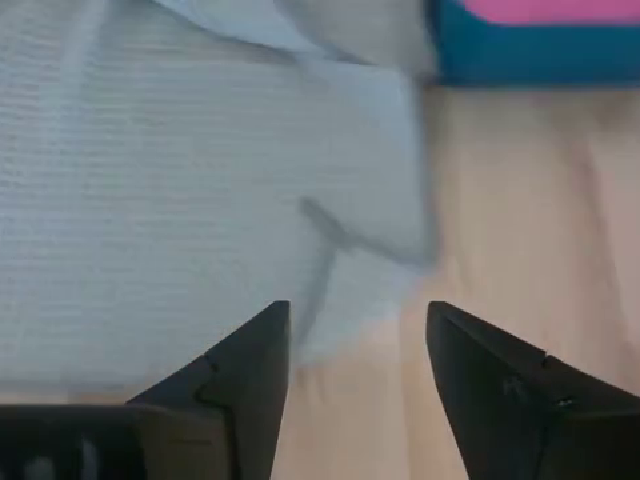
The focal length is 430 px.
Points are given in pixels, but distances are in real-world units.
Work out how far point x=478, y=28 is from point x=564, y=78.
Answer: Best guess: 3.3 inches.
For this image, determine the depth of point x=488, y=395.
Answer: About 2.9 inches from the camera.
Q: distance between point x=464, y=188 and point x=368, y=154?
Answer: I get 2.4 inches.
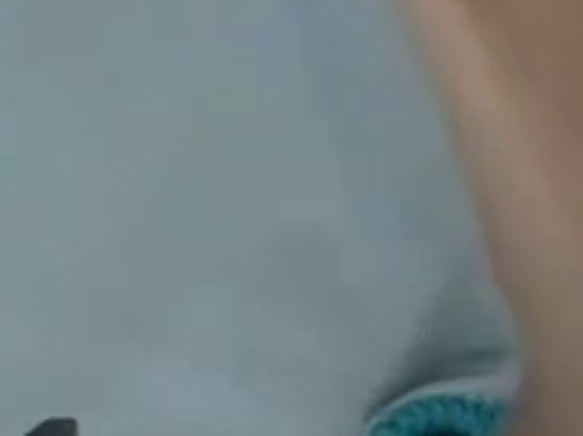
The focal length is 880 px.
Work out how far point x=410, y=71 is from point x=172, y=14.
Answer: Best guess: 1.7 inches.
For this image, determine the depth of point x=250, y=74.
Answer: About 5.8 inches from the camera.
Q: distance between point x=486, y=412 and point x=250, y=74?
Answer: I get 2.5 inches.
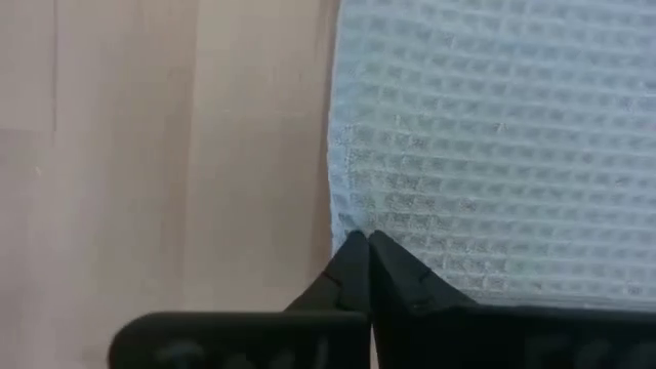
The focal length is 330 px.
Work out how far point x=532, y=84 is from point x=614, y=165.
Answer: Best guess: 1.7 inches.
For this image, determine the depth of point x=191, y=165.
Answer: About 4.4 inches from the camera.
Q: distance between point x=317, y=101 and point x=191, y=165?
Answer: I get 1.9 inches.
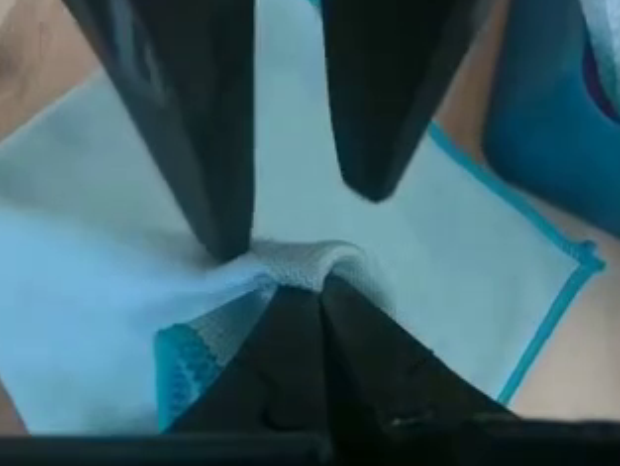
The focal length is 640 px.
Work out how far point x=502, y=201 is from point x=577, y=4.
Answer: Best guess: 3.3 inches.
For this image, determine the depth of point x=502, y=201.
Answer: About 11.3 inches from the camera.
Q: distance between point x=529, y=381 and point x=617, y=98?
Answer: I get 4.5 inches.
